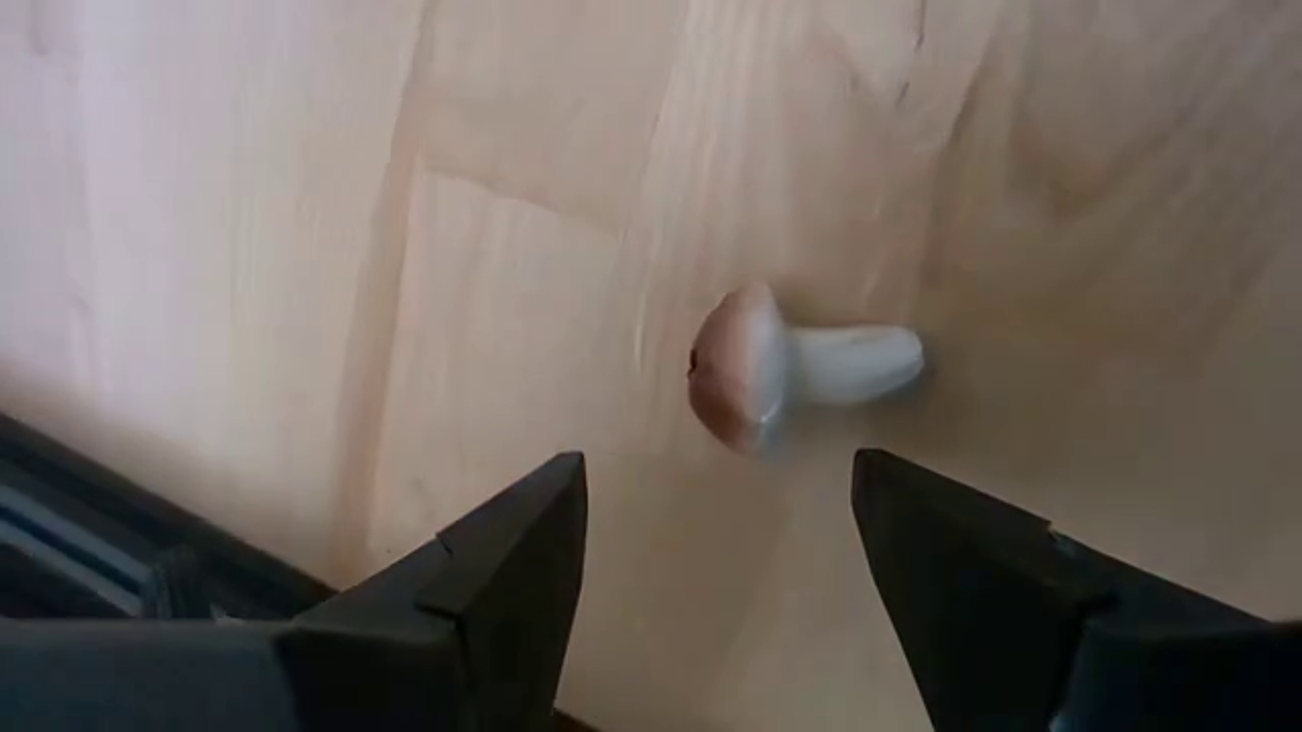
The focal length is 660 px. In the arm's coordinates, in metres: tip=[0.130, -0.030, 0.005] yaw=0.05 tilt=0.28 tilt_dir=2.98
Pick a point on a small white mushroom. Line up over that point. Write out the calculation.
Small white mushroom: at (784, 375)
Spot straight below the gripper: (737, 439)
Gap right in the image ≈ 0.010 m
Gap up in the image ≈ 0.019 m
Image right, in the arm's axes = (cos(yaw), sin(yaw)) = (cos(0.05), sin(0.05)) = (0.999, 0.050)
Image up, in the arm's axes = (-sin(yaw), cos(yaw)) = (-0.050, 0.999)
Move = gap right * image right + gap up * image up = 0.010 * (0.999, 0.050) + 0.019 * (-0.050, 0.999) = (0.009, 0.019) m
Target = tip + move = (0.130, -0.030) + (0.009, 0.019) = (0.139, -0.011) m
Distance to move = sqrt(0.009^2 + 0.019^2) = 0.021 m
Lined up before moving (within 0.02 m)? 0.021 >= 0.02, so no
